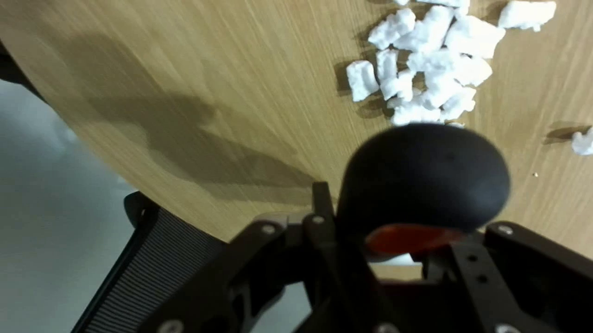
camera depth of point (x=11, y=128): 42.0 in
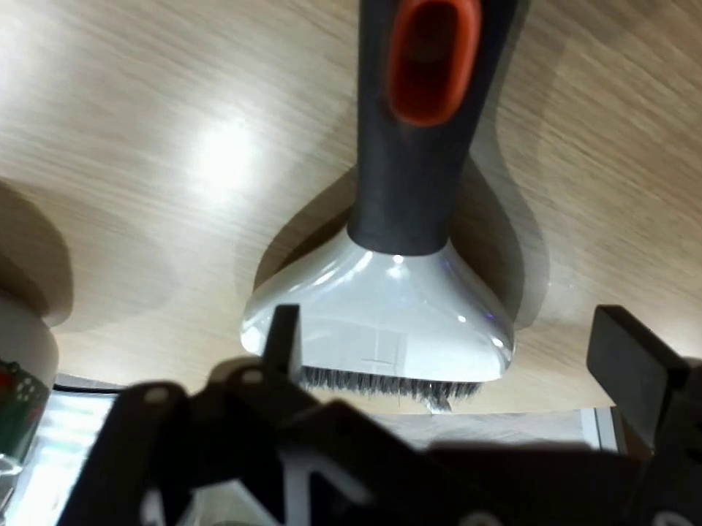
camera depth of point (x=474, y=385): 13.2 in
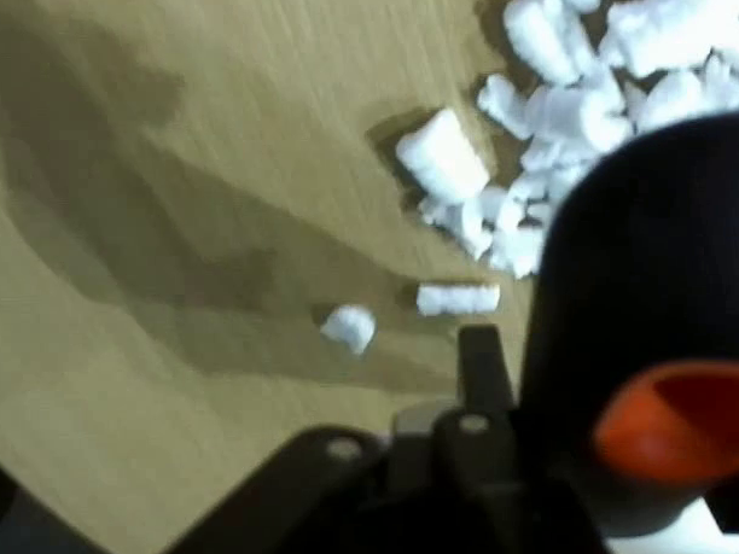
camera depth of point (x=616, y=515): 4.8 in
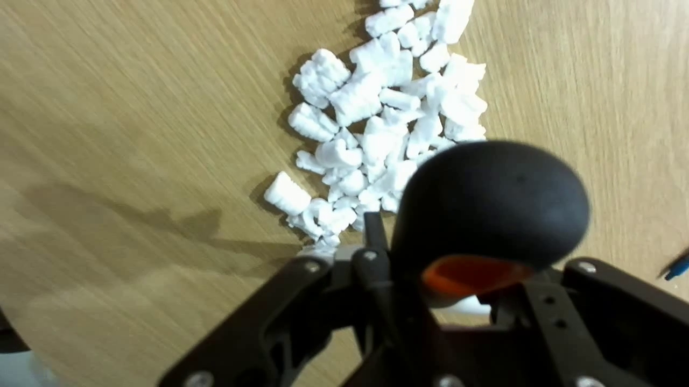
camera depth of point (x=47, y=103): 9.1 in
